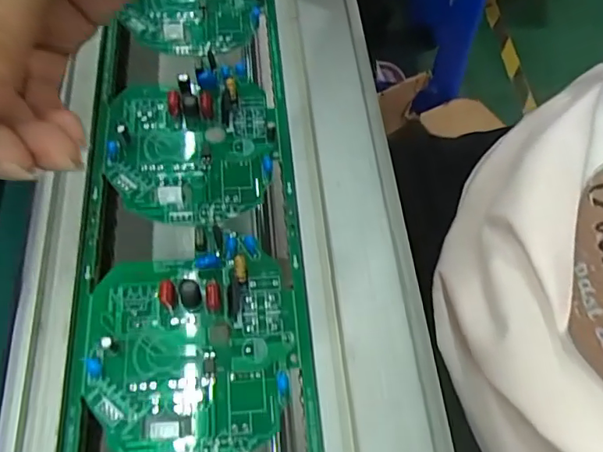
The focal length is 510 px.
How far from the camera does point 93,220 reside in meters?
0.234

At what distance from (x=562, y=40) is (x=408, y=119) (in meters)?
0.732

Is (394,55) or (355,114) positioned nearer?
(355,114)

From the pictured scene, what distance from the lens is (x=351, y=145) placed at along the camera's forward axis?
0.250 metres

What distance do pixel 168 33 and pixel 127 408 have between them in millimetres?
198

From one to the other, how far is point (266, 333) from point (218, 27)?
0.179 metres

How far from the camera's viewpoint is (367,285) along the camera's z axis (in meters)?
0.216

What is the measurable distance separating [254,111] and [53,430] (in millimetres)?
171

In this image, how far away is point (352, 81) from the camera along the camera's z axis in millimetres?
268

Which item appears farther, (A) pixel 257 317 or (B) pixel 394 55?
(B) pixel 394 55

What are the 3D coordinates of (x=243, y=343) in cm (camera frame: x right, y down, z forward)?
(-2.4, 4.9, 21.3)

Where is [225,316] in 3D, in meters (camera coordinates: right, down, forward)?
(-0.032, 0.038, 0.218)

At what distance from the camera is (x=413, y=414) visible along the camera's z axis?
0.631ft

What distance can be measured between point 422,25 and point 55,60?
1249mm

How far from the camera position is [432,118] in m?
1.024

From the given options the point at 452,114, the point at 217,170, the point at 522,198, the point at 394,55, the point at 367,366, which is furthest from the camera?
the point at 394,55

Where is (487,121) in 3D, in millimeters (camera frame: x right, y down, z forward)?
(386, -217, 1061)

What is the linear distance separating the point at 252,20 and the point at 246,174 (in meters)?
0.104

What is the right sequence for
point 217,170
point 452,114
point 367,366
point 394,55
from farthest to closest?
1. point 394,55
2. point 452,114
3. point 217,170
4. point 367,366

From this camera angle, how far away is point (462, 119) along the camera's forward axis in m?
1.037

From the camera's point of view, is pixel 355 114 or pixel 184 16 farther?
pixel 184 16

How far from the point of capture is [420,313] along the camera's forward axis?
219 millimetres

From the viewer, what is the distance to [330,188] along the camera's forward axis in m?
0.234
